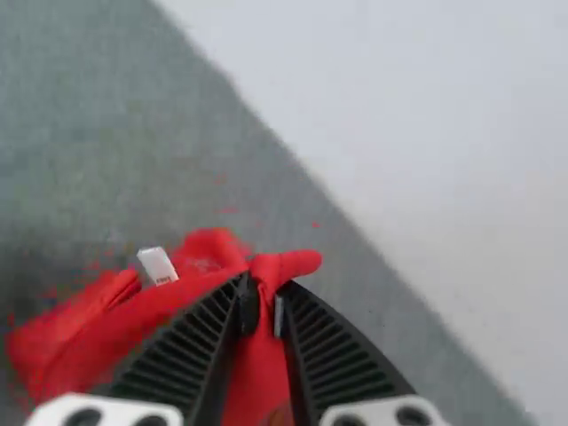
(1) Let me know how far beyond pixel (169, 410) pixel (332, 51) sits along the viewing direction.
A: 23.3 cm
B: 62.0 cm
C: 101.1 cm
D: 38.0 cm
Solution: D
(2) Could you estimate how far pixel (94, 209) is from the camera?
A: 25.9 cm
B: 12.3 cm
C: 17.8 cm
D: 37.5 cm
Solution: D
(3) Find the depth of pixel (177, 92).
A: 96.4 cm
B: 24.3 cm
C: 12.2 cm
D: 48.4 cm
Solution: D
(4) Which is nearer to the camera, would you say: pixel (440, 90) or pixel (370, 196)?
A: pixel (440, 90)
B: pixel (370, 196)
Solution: A
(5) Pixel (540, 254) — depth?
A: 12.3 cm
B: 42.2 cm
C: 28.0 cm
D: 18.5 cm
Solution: B
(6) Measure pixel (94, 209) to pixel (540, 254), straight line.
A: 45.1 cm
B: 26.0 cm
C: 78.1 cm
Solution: A
